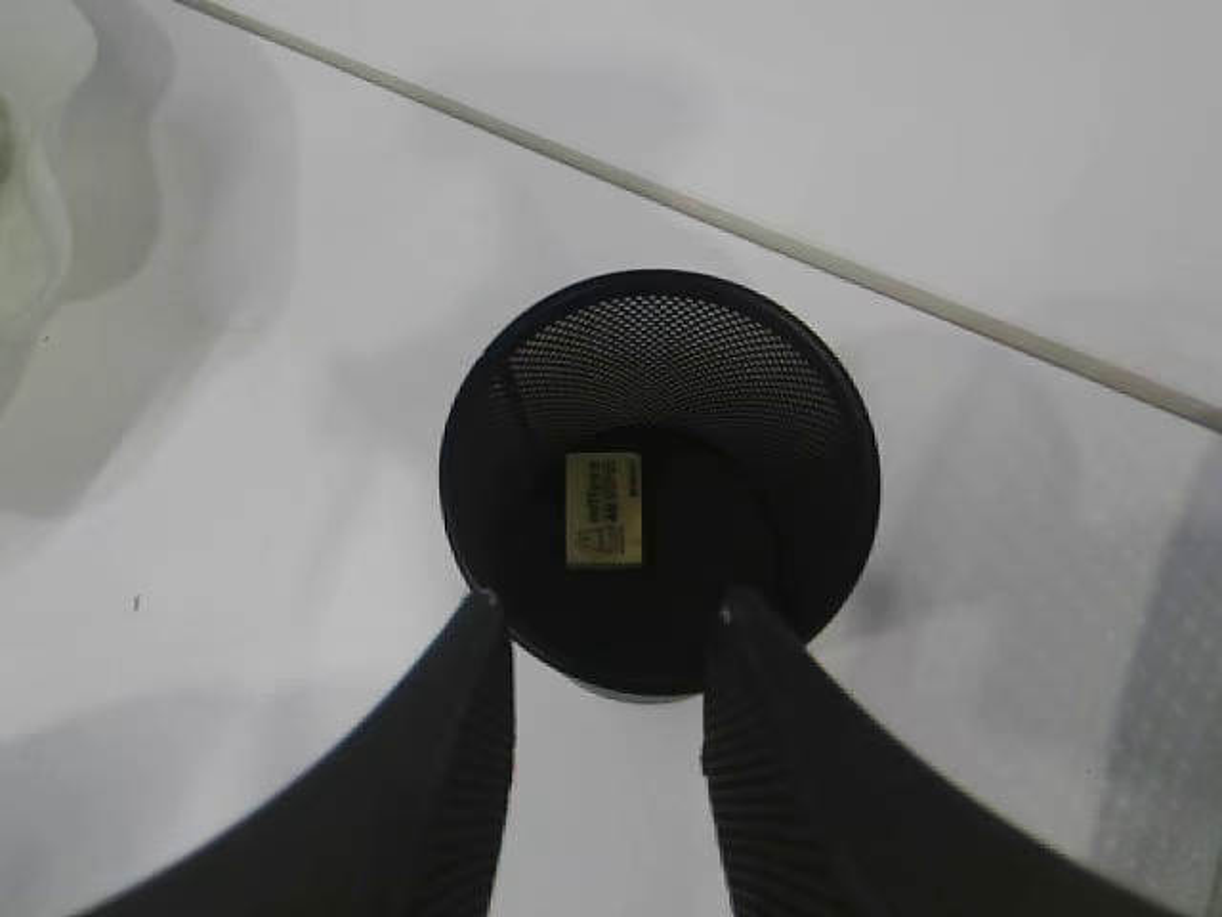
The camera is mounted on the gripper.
<question>How far should the jaws open to grab the small yellowish eraser?</question>
<answer>21mm</answer>
<question>Work out how long the small yellowish eraser is.</question>
<answer>33mm</answer>
<question>How far is the pen holder from me, looking through this camera?</question>
<answer>269mm</answer>
